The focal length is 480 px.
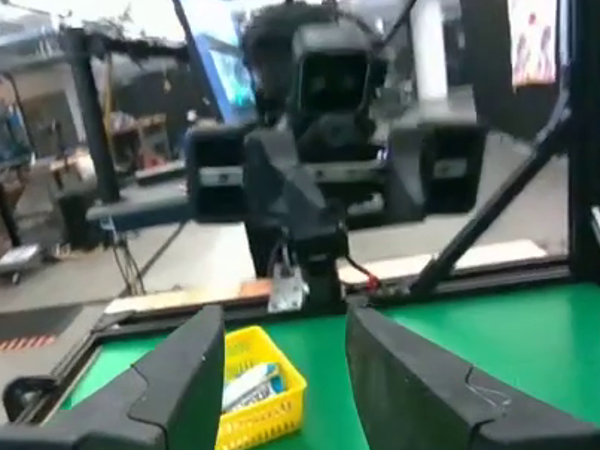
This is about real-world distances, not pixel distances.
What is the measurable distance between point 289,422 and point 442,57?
5.155m

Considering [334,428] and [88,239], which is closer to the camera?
[334,428]

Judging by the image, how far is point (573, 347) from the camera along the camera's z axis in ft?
1.842

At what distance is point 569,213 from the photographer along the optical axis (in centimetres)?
68.9

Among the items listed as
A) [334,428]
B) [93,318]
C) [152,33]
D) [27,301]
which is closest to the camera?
[334,428]

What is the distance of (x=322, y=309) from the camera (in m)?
0.722

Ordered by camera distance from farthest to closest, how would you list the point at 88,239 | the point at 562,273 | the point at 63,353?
the point at 88,239
the point at 63,353
the point at 562,273

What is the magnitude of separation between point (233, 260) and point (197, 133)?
3.243 meters

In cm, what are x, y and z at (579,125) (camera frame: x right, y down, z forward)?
(34.0, -12.1, 63.7)

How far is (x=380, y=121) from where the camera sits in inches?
12.80

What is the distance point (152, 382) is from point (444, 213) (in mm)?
301

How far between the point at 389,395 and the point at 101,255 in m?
4.597

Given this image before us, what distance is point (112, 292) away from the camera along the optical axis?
3374 mm

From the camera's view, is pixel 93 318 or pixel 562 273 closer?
pixel 562 273

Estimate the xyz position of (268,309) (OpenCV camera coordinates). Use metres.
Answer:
(-0.049, 0.127, 0.725)

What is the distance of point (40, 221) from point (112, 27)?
182.62 inches

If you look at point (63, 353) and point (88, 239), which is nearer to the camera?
point (63, 353)

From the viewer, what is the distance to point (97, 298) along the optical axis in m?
3.317

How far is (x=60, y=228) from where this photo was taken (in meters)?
4.701

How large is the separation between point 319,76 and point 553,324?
472mm

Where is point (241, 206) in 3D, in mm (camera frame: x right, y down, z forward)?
(-39, -12, 317)

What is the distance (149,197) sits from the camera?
108.9cm

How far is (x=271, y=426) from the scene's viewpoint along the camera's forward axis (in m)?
0.466
